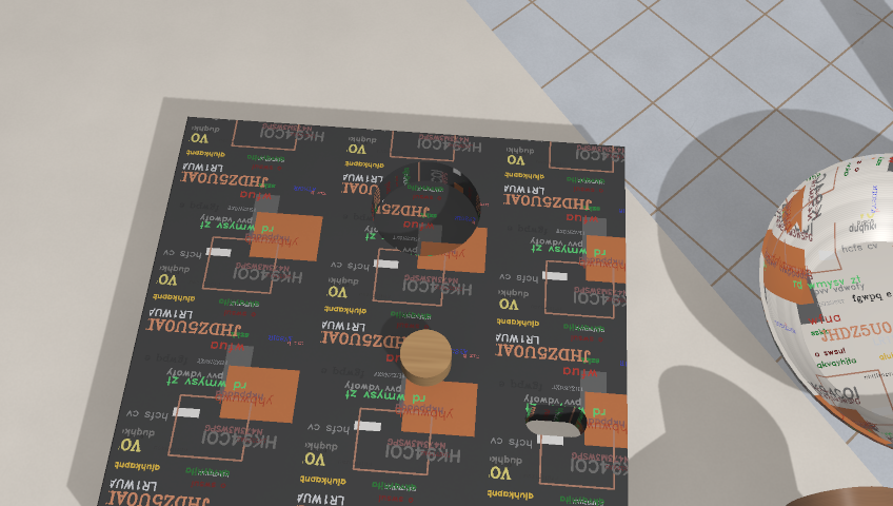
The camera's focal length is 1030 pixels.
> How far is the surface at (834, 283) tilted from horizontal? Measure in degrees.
About 0°
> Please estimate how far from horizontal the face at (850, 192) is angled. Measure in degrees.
About 52°
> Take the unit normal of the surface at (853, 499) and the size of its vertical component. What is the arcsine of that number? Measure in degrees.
About 80°
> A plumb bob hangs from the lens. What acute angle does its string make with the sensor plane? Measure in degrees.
About 62°
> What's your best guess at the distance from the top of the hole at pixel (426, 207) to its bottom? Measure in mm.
About 12 mm
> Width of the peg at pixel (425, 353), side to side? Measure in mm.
About 16 mm
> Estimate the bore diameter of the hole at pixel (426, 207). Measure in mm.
About 36 mm
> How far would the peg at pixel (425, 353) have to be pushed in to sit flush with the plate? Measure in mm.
About 7 mm
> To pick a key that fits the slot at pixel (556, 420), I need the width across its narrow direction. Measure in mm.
About 9 mm
